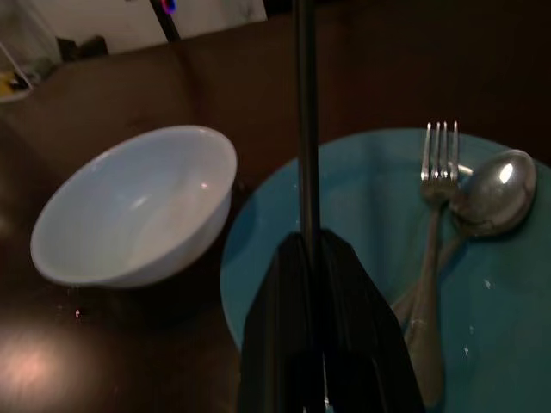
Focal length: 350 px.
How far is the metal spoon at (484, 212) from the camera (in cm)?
20.3
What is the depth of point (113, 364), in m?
0.193
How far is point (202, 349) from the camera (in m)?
0.184
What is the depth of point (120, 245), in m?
0.252
